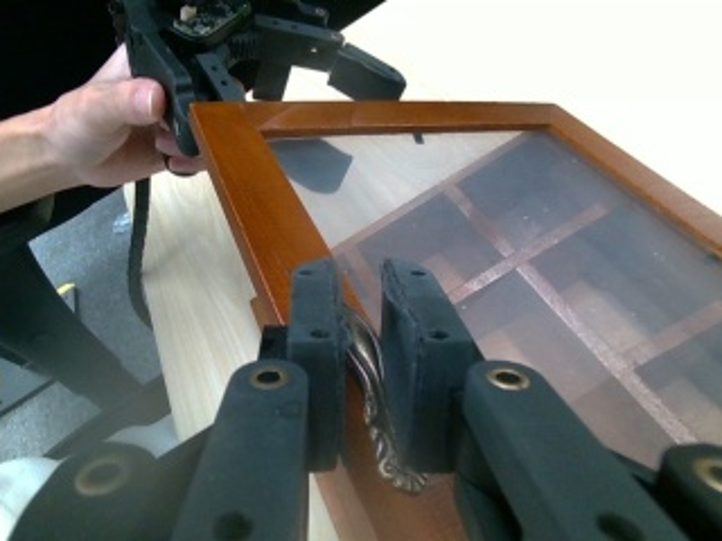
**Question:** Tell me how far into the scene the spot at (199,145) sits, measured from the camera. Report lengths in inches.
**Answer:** Approximately 7.4 inches.

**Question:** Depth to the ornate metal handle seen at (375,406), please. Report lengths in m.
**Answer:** Approximately 0.099 meters.

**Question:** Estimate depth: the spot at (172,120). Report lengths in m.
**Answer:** Approximately 0.213 meters.

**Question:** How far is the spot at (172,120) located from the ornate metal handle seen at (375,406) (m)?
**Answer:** Approximately 0.172 meters.

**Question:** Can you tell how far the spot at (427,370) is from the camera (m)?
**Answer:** Approximately 0.080 meters.

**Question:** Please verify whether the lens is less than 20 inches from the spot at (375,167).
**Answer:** Yes.

